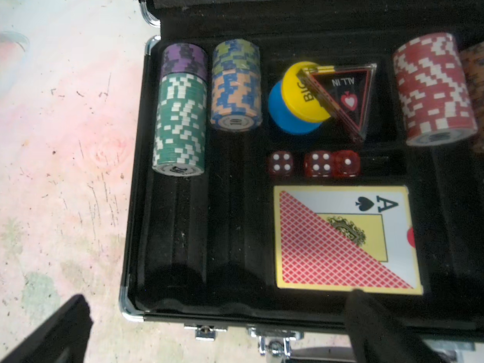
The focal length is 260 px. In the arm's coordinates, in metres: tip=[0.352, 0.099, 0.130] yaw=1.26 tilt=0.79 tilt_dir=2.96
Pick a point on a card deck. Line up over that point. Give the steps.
Card deck: pixel (347, 239)
Going straight down, the gripper lands at: (232, 270)
Error right in the picture: about 0.077 m
Error up in the picture: about 0.021 m
Picture right, in the arm's axes = (cos(yaw), sin(yaw)) = (cos(1.26), sin(1.26)) = (0.306, 0.952)
Picture up, in the arm's axes = (-sin(yaw), cos(yaw)) = (-0.952, 0.306)
Move = error right * picture right + error up * picture up = 0.077 * (0.306, 0.952) + 0.021 * (-0.952, 0.306) = (0.004, 0.080) m
Goal = tip + move = (0.352, 0.099) + (0.004, 0.080) = (0.356, 0.179) m
Distance to move = sqrt(0.004^2 + 0.080^2) = 0.080 m
Lined up before moving (within 0.02 m)? 0.080 >= 0.02, so no
